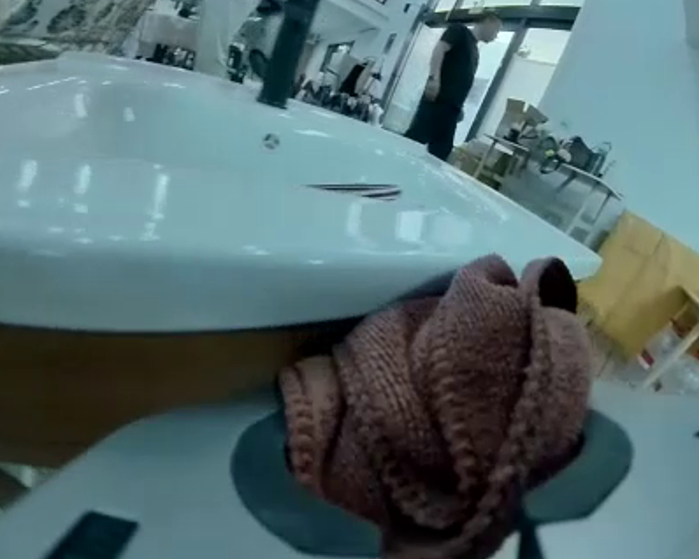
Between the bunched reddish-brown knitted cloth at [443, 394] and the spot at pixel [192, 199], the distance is 0.090 m.
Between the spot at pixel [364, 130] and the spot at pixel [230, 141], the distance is 0.186 m.
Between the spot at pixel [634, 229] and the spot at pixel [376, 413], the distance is 2.369 m.
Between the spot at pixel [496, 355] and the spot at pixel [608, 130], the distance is 2.655 m.
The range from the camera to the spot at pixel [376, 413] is 0.073 m.
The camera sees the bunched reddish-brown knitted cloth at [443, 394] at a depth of 0.070 m.
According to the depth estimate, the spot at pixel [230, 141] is 0.269 m from the camera.
